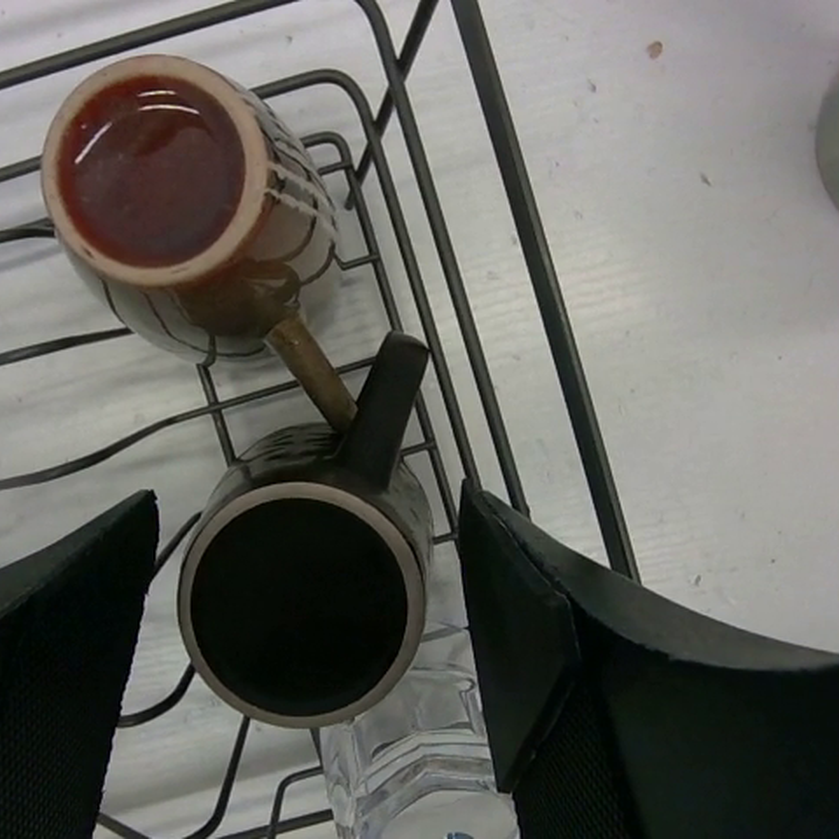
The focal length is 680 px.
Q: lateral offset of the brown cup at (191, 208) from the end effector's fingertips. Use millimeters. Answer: 20 mm to the left
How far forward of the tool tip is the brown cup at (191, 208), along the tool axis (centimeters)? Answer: 3.2 cm
